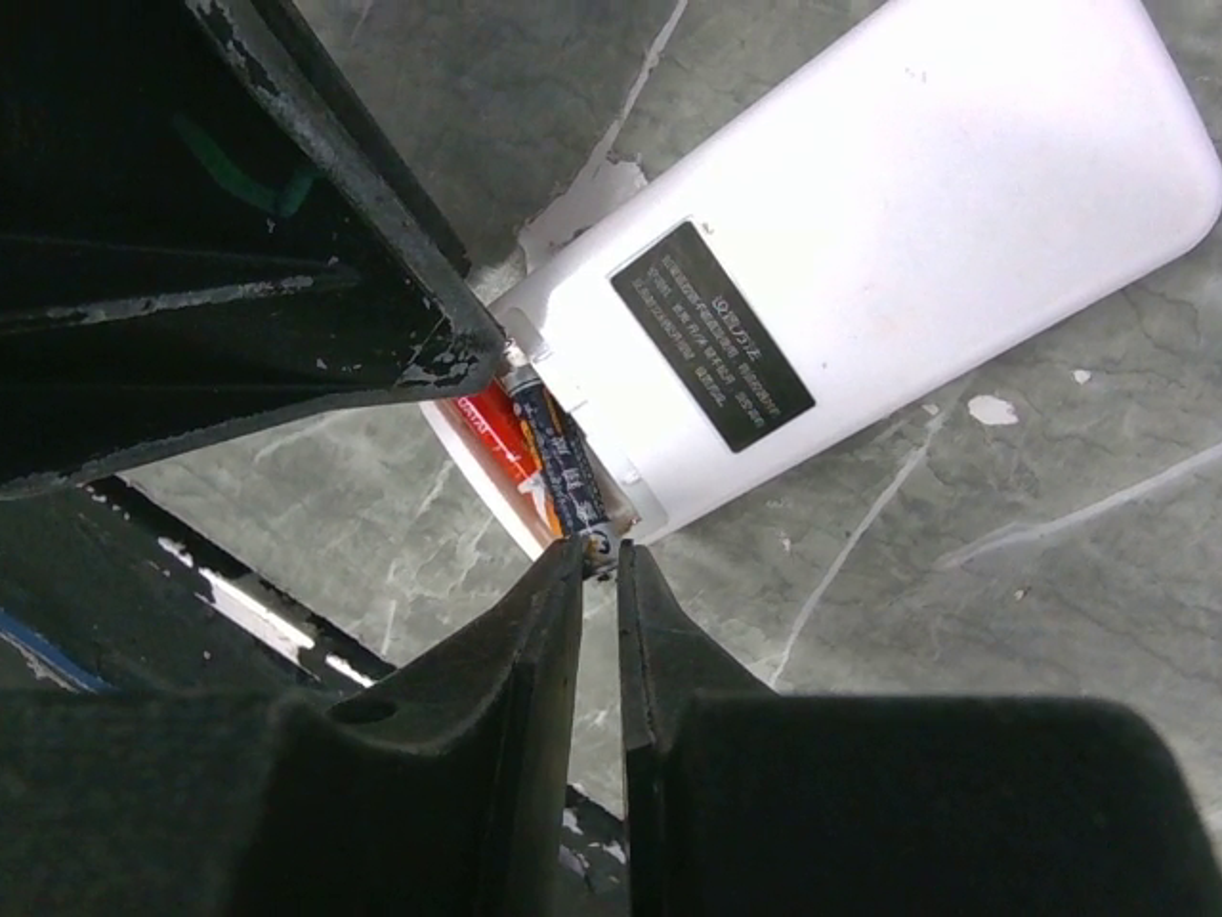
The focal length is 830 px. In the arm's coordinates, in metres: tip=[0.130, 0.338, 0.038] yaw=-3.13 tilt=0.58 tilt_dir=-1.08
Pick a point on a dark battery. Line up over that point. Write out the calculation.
Dark battery: at (554, 455)
Spot straight below the gripper: (640, 500)
Offset right in the image ≈ -0.011 m
Offset up in the image ≈ 0.016 m
Image right, in the arm's axes = (cos(yaw), sin(yaw)) = (cos(-3.13), sin(-3.13)) = (-1.000, -0.012)
Image up, in the arm's axes = (-sin(yaw), cos(yaw)) = (0.012, -1.000)
Move = offset right · image right + offset up · image up = -0.011 · (-1.000, -0.012) + 0.016 · (0.012, -1.000) = (0.011, -0.016) m
New position = tip + move = (0.130, 0.338) + (0.011, -0.016) = (0.141, 0.322) m
Length of the move = √(0.011² + (-0.016)²) = 0.019 m
Lined up already (within 0.02 m)? 0.019 < 0.02, so yes
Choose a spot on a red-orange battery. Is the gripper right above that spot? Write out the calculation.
Red-orange battery: at (497, 430)
Spot straight below the gripper: (640, 500)
Offset right in the image ≈ -0.025 m
Offset up in the image ≈ 0.017 m
Image right, in the arm's axes = (cos(yaw), sin(yaw)) = (cos(-3.13), sin(-3.13)) = (-1.000, -0.012)
Image up, in the arm's axes = (-sin(yaw), cos(yaw)) = (0.012, -1.000)
Move = offset right · image right + offset up · image up = -0.025 · (-1.000, -0.012) + 0.017 · (0.012, -1.000) = (0.025, -0.017) m
New position = tip + move = (0.130, 0.338) + (0.025, -0.017) = (0.155, 0.321) m
Length of the move = √(0.025² + (-0.017)²) = 0.030 m
Lined up (within 0.02 m)? 0.030 ≥ 0.02, so no
